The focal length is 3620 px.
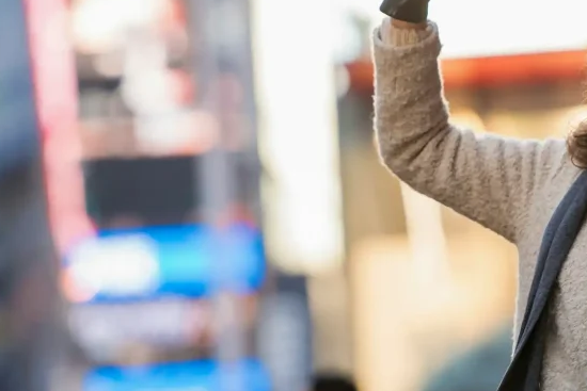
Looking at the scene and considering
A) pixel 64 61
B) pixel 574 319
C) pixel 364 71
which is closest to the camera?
pixel 574 319

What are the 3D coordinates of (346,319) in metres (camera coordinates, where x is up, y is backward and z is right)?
(-0.88, -25.67, 0.38)

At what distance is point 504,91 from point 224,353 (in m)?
36.8

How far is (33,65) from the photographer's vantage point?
258 ft

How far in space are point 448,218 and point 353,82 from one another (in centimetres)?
115

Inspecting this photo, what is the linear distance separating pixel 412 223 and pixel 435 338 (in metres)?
0.82

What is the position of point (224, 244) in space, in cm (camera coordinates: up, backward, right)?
(-79, -5857, -111)

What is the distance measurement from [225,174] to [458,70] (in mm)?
40303

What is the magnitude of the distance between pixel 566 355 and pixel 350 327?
20.0 metres

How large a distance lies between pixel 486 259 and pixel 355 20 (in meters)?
1.90

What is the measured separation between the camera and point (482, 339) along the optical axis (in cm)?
2496

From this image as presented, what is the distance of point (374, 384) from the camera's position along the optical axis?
82.4 feet

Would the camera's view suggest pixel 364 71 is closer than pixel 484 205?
No

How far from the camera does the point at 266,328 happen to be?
72.8 m

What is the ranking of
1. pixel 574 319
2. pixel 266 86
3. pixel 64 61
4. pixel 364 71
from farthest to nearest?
1. pixel 64 61
2. pixel 266 86
3. pixel 364 71
4. pixel 574 319

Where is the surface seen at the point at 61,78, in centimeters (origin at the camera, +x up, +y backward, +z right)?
(258, -7969, -510)

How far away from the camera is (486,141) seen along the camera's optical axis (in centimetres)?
600

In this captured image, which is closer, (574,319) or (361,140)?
(574,319)

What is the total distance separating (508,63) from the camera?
24.5m

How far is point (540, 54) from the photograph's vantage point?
24652 mm

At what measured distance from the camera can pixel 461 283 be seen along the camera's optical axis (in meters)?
25.2

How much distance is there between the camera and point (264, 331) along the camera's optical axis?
2898 inches

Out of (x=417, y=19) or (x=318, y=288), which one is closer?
(x=417, y=19)
